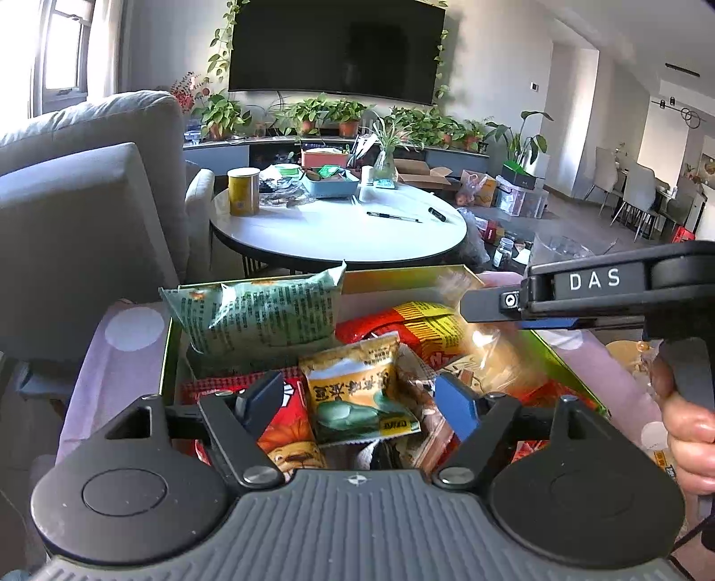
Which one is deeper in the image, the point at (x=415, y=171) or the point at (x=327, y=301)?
the point at (x=415, y=171)

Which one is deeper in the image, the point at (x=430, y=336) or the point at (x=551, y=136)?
the point at (x=551, y=136)

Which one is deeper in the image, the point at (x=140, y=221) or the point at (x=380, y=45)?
the point at (x=380, y=45)

